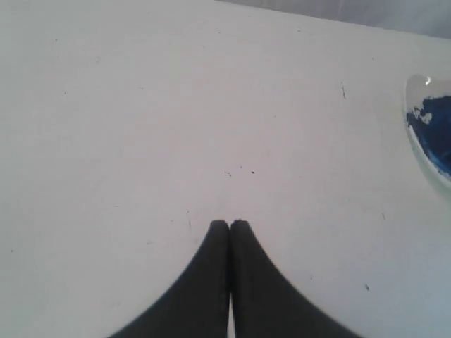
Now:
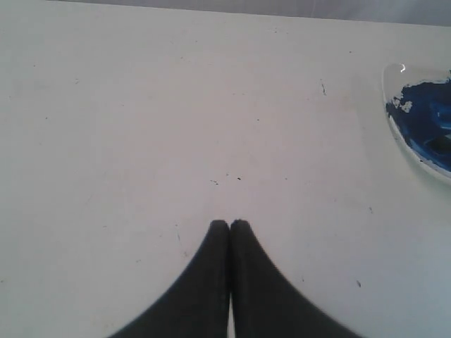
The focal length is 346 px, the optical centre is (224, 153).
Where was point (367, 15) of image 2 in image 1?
[392, 24]
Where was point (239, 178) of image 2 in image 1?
[252, 172]
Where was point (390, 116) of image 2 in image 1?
[409, 126]
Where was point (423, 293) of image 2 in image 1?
[430, 304]
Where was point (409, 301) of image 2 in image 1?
[415, 310]
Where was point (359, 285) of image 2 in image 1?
[367, 289]
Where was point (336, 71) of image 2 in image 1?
[358, 76]
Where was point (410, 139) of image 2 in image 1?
[428, 150]
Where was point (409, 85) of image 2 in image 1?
[431, 97]
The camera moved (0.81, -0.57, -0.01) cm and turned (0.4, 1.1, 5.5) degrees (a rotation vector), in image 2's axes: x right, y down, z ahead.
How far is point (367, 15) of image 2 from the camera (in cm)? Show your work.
In image 1: (392, 24)
Lens distortion: small
Corrected for the turn = (392, 24) rotated by (-0.4, -1.1, -5.5) degrees = (371, 13)
Disparity in x = 371 - 367 = 4 px, too small to triangulate
Depth ~ 69.3 cm
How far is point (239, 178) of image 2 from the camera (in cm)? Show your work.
In image 1: (252, 172)
Lens distortion: small
Corrected for the turn = (252, 172) rotated by (-0.4, -1.1, -5.5) degrees = (247, 172)
Disparity in x = 247 - 239 = 8 px, too small to triangulate
Depth ~ 32.2 cm
